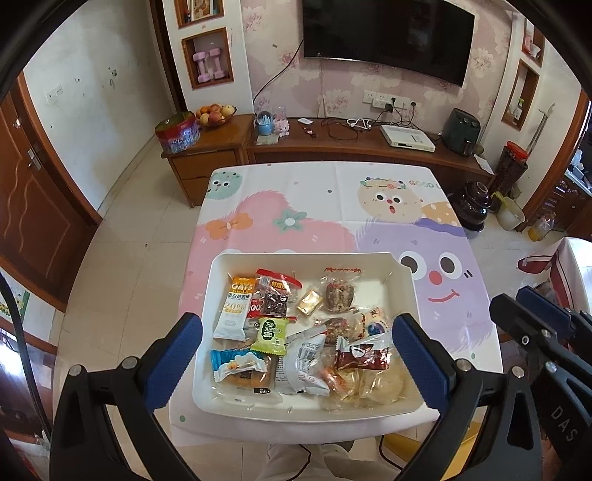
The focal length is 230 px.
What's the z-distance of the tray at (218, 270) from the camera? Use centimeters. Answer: 35.8 centimeters
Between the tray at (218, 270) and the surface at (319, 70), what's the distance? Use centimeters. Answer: 138.6 centimeters
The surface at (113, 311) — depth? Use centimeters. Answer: 103.9 centimeters
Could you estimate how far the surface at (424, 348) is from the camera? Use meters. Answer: 0.075 meters
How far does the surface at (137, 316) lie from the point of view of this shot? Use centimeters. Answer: 103.2 centimeters
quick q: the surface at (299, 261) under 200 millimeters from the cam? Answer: no
